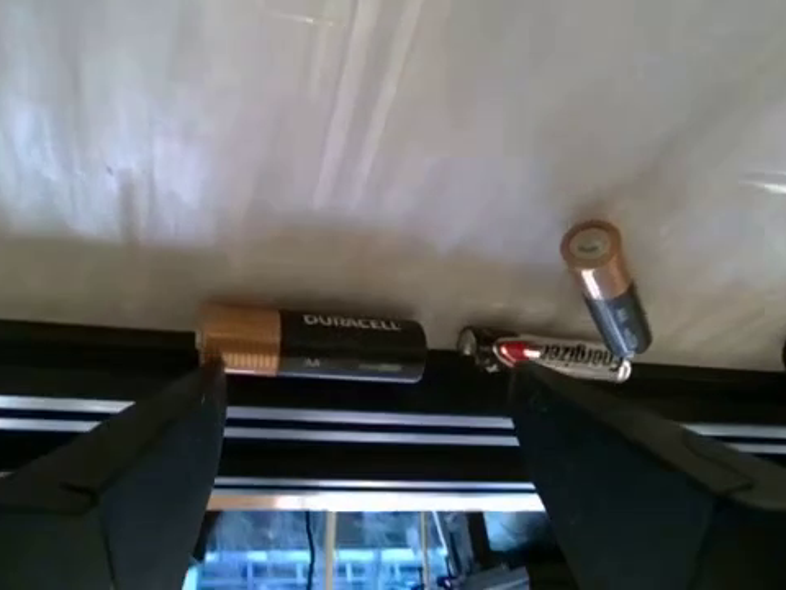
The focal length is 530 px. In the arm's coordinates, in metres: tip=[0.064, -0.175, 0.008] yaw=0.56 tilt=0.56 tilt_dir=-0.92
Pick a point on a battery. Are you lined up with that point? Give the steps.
Battery: pixel (271, 343)
Where the gripper would land: (368, 360)
Gap right in the image ≈ -0.020 m
Gap up in the image ≈ 0.006 m
Image right, in the arm's axes = (cos(yaw), sin(yaw)) = (cos(0.56), sin(0.56)) = (0.847, 0.531)
Image up, in the arm's axes = (-sin(yaw), cos(yaw)) = (-0.531, 0.847)
Move = gap right × image right + gap up × image up = -0.020 × (0.847, 0.531) + 0.006 × (-0.531, 0.847) = (-0.020, -0.006) m
Goal = tip + move = (0.064, -0.175) + (-0.020, -0.006) = (0.044, -0.181) m
Length of the move = √((-0.020)² + (-0.006)²) = 0.021 m
Lined up (within 0.02 m)? 0.021 ≥ 0.02, so no
